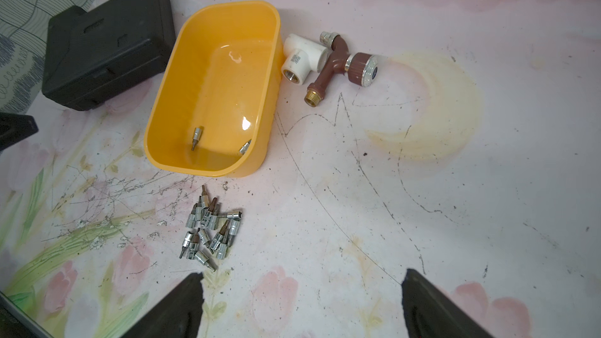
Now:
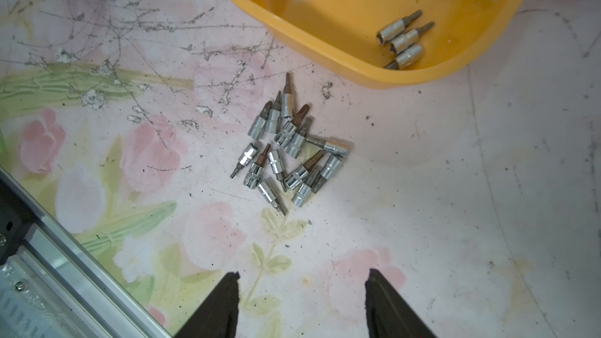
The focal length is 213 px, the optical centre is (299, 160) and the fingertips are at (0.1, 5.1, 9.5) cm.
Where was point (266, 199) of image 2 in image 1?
[202, 264]
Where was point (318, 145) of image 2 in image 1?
[225, 217]
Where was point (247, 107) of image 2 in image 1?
[185, 211]
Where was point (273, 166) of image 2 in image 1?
[202, 239]
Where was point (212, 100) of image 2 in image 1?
[166, 215]
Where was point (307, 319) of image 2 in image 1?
out of view
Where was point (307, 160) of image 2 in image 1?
[221, 228]
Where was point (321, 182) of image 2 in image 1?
[231, 238]
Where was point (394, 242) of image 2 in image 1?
[283, 259]
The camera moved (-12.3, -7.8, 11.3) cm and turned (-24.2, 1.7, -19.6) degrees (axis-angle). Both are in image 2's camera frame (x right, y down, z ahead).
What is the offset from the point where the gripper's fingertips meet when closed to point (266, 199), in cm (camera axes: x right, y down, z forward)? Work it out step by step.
Same point in image 1: (202, 264)
Lens distortion: small
Corrected for the turn = (202, 264) rotated by (24.2, -1.7, 19.6) degrees = (189, 133)
Disparity in x = 189 - 266 = -77 px
Pixels from centre = 189 - 299 = -110 px
Depth = (focal length * move right - pixels from centre * move ahead) / disparity = (213 * (-12.3) - (-110) * 11.3) / (-77) = (-2619.9 - (-1243)) / (-77) = -1376.9 / (-77) = 17.9 cm
Right of the camera ≈ -2.8 cm
Down from the camera ≈ 3.1 cm
From the fingertips = (right, down, depth) - fingertips = (-2.8, 3.1, 17.9) - (0.1, 5.1, 9.5) = (-2.9, -2.0, 8.4) cm
Is that point where the fingertips would close? no
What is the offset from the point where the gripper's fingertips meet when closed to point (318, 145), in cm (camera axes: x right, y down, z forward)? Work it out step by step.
Same point in image 1: (225, 217)
Lens distortion: small
Corrected for the turn = (225, 217) rotated by (24.2, -1.7, 19.6) degrees = (218, 98)
Disparity in x = 218 - 318 = -100 px
Pixels from centre = 218 - 299 = -81 px
Depth = (focal length * move right - pixels from centre * move ahead) / disparity = (213 * (-12.3) - (-81) * 11.3) / (-100) = (-2619.9 - (-915.3)) / (-100) = -1704.6 / (-100) = 17.0 cm
Right of the camera = (x - centre x) * depth / focal length = (318 - 299) * 17.0 / 213 = 1.5 cm
Down from the camera = (y - centre y) * depth / focal length = (145 - 160) * 17.0 / 213 = -1.2 cm
From the fingertips = (right, down, depth) - fingertips = (1.5, -1.2, 17.0) - (0.1, 5.1, 9.5) = (1.4, -6.3, 7.5) cm
Is that point where the fingertips would close? no
